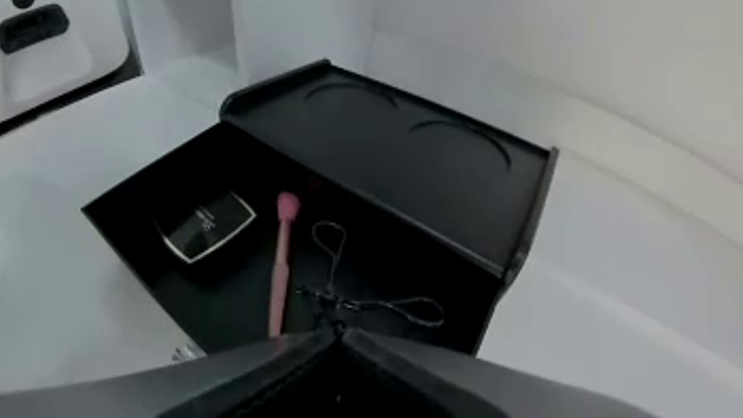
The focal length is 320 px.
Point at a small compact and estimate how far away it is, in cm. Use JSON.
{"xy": [211, 223], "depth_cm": 22.3}
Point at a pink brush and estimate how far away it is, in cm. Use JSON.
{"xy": [283, 259], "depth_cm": 21.6}
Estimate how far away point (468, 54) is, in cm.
38.7
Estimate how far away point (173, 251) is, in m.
0.204
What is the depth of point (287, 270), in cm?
21.3
